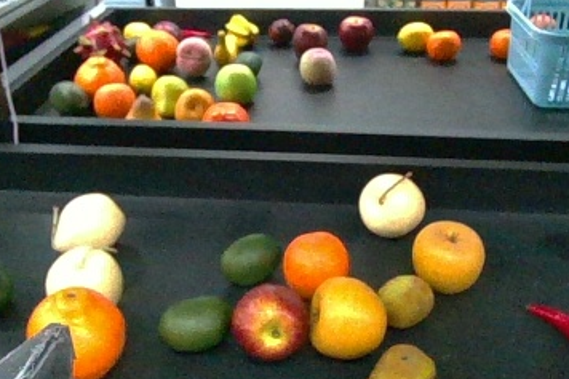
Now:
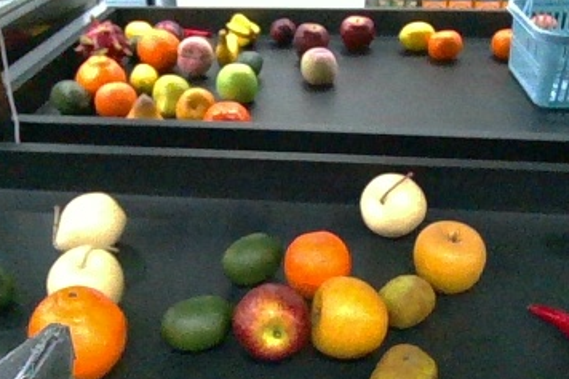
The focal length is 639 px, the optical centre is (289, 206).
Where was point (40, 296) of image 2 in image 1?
[39, 297]
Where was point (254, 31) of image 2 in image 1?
[253, 31]
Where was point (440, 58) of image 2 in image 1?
[439, 58]
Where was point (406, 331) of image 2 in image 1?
[405, 331]
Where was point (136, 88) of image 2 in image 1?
[135, 89]
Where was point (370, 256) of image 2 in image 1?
[368, 256]
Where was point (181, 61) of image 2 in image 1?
[180, 62]
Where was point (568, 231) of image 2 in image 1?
[566, 230]
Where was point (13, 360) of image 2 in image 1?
on the gripper
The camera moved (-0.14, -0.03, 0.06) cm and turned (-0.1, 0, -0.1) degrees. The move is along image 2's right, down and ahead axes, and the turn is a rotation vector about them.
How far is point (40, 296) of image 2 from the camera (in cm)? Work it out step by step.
In image 1: (39, 297)
Lens distortion: small
With the camera's turn undone = (39, 297) rotated by (0.1, 0, 0.1) degrees = (39, 295)
Shift in x = 39 - 40 = -1 px, too small to triangulate
Depth by eye ≈ 79.2 cm
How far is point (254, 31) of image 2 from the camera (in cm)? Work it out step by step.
In image 1: (253, 31)
Lens distortion: small
With the camera's turn undone = (253, 31) rotated by (0.1, 0, 0.1) degrees = (253, 30)
Shift in x = 253 - 254 = -1 px, too small to triangulate
Depth by eye ≈ 165.6 cm
